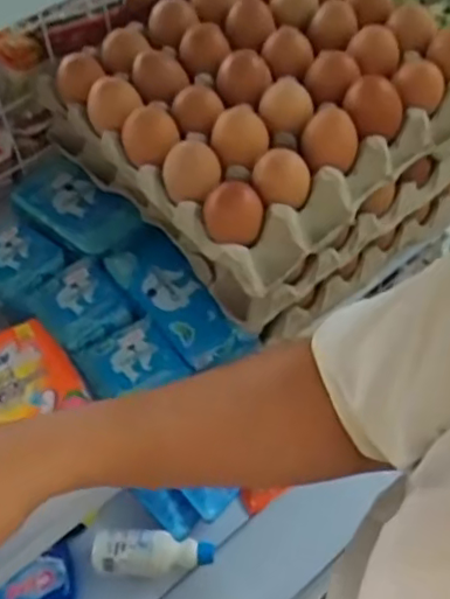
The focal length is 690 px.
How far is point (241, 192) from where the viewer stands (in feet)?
1.619

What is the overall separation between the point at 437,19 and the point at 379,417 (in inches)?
33.85

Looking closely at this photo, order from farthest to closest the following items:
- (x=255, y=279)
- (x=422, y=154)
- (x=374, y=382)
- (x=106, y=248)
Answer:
(x=106, y=248), (x=422, y=154), (x=255, y=279), (x=374, y=382)

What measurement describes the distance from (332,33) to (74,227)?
0.940 ft

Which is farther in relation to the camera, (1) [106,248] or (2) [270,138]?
(1) [106,248]

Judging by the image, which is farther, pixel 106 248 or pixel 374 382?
pixel 106 248

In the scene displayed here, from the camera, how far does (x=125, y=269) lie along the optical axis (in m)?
0.588

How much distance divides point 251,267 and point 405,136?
0.171m

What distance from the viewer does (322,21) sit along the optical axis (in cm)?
59.9

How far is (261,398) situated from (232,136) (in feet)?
0.670

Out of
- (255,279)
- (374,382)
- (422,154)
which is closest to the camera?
(374,382)

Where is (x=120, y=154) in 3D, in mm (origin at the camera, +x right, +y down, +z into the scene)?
(-81, -113, 547)

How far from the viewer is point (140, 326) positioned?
55.2cm

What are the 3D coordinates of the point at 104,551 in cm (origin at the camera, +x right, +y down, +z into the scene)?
(-15.0, 31.5, 84.6)

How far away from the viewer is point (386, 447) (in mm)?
352

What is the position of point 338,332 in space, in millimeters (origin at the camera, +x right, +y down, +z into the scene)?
(61, 18, 372)

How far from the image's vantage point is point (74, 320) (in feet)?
1.853

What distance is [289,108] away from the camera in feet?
1.819

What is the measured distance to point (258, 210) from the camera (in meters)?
0.499

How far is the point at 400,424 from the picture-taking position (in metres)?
0.333

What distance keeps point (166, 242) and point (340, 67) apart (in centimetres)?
20.0

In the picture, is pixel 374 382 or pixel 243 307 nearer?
pixel 374 382

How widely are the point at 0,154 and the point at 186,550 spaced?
1.717 feet
